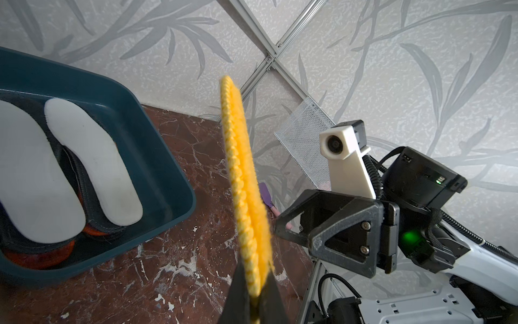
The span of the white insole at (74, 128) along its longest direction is 0.236 m.
